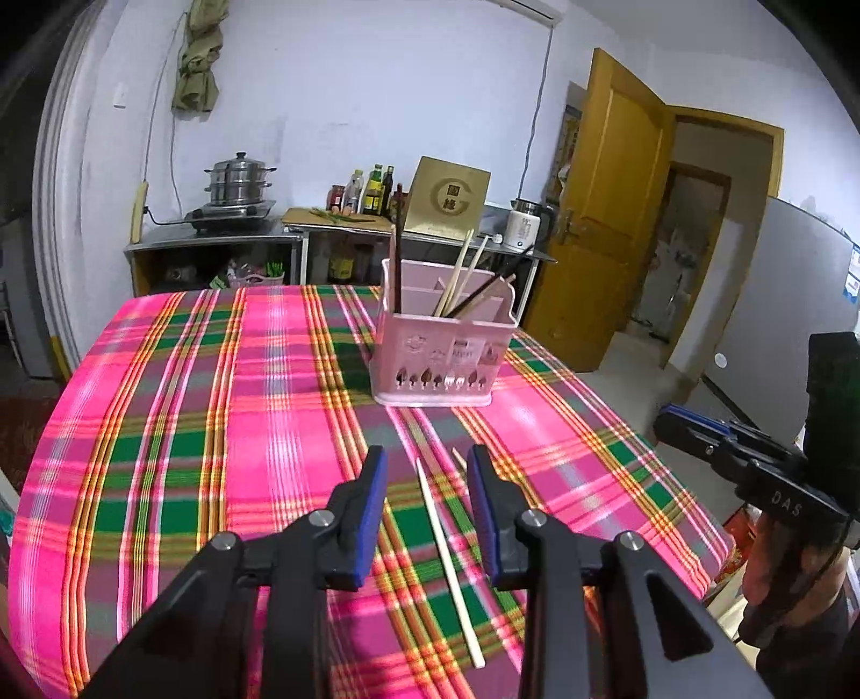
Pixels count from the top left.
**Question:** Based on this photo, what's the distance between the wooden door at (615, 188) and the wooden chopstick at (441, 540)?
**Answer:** 1.866m

